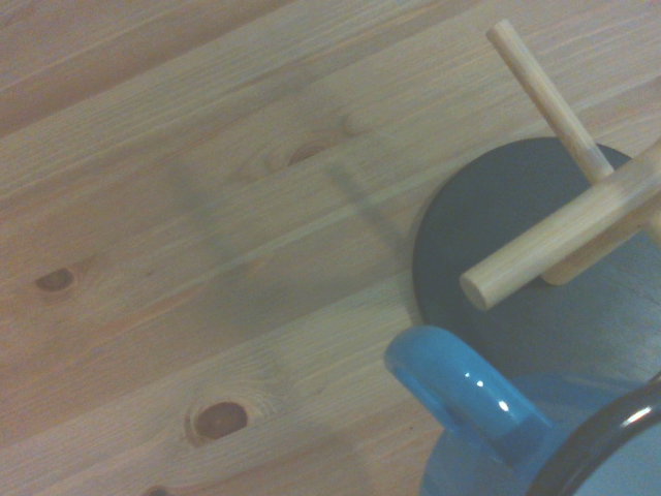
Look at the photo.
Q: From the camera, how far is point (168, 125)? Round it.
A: Roughly 41 cm
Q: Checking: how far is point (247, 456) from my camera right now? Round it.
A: Roughly 37 cm
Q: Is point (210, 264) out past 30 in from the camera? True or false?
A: False
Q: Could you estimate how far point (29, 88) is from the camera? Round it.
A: Roughly 43 cm
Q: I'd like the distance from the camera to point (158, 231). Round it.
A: Roughly 40 cm
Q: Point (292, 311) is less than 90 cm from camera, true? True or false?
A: True
